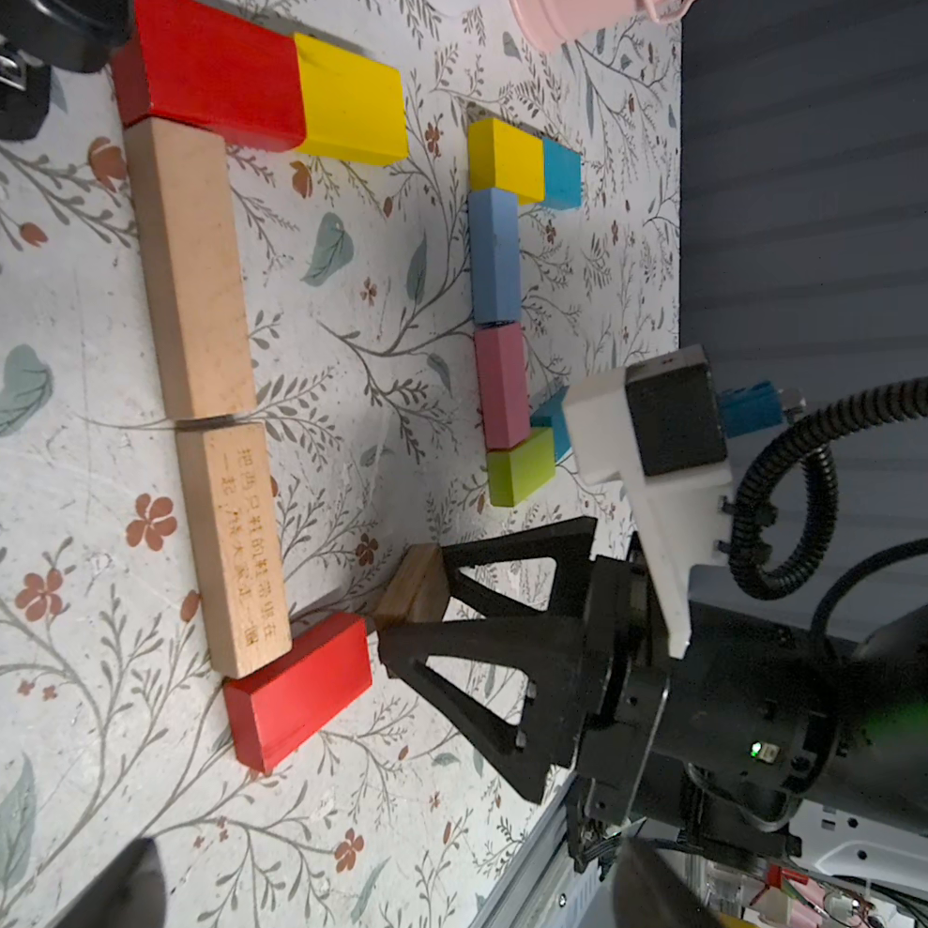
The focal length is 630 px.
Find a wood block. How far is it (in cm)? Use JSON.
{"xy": [228, 500], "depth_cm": 19.4}
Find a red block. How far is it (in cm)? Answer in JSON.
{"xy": [203, 70], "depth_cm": 17.6}
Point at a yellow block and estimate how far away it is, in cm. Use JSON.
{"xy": [353, 98], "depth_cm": 22.5}
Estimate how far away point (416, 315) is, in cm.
29.1
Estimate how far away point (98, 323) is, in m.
0.172
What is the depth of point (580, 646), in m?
0.209
